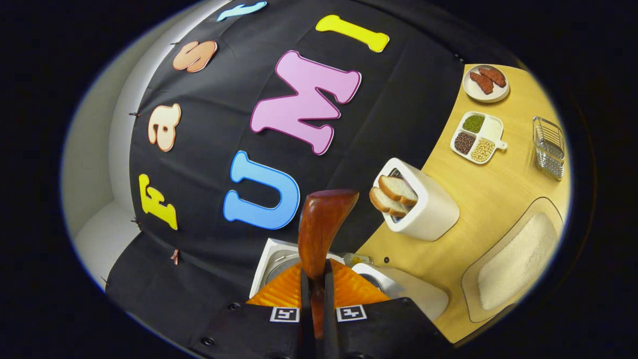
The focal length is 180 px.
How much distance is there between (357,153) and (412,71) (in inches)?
17.46

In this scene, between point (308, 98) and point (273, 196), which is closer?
point (308, 98)

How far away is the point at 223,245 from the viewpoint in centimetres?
68.2

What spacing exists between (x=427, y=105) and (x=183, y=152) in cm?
100.1

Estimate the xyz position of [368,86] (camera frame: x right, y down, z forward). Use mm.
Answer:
(168, -358, 483)

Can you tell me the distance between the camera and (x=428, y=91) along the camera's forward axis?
0.472 meters

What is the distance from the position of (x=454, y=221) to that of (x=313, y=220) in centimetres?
40.7

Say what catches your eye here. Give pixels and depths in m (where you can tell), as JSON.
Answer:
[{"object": "table", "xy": [486, 202]}, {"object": "small plate", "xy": [476, 92]}, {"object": "spoon", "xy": [320, 222], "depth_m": 0.093}, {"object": "white toaster", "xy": [426, 207], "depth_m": 0.287}, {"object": "wire chopstick holder", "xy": [549, 147]}]

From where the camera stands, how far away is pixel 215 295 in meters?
0.654

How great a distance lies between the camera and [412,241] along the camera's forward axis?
1.444ft

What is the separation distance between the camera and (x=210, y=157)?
56.6 centimetres

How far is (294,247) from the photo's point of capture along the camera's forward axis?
34.8 centimetres

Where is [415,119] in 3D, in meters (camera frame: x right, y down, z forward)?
(0.355, -0.253, 0.525)

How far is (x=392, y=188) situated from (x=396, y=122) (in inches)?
12.92

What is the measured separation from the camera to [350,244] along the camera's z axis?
73.8 centimetres

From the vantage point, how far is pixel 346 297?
0.249ft

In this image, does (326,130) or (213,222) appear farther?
(213,222)

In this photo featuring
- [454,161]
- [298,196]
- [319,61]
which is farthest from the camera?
[298,196]
